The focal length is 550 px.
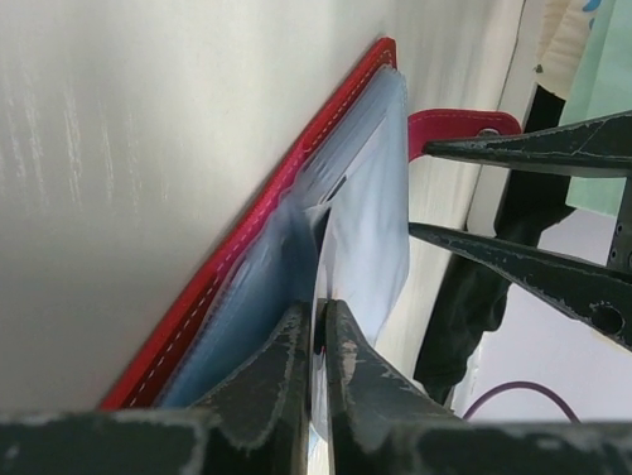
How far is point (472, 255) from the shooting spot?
18.9 cm

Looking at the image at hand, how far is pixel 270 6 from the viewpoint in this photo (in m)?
0.12

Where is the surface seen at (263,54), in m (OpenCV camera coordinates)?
(-0.011, -0.040, 0.119)

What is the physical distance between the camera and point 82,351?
0.308ft

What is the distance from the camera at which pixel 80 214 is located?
0.09 m

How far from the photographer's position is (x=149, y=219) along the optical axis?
100mm

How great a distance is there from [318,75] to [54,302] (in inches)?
3.50

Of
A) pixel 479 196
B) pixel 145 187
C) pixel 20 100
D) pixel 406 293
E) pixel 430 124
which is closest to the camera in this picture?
pixel 20 100

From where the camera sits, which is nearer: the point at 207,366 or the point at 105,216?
the point at 105,216

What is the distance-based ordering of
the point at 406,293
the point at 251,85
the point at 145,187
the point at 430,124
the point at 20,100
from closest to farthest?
the point at 20,100 < the point at 145,187 < the point at 251,85 < the point at 430,124 < the point at 406,293

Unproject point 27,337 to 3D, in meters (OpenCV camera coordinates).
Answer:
(-0.044, 0.015, 0.083)

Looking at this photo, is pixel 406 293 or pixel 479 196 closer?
pixel 406 293

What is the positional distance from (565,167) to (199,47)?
12.6cm

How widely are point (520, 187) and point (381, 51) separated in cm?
26.3

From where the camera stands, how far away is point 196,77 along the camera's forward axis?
0.10m

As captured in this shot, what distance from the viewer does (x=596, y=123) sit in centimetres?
16.2

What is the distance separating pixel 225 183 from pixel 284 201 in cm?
2.1

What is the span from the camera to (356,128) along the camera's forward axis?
15.7 cm

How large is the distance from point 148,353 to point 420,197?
0.613 ft

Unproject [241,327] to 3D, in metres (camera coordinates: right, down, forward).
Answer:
(-0.017, 0.020, 0.123)

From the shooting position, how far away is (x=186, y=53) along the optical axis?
0.321 feet

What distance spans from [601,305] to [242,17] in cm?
12.6

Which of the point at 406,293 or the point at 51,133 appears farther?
the point at 406,293
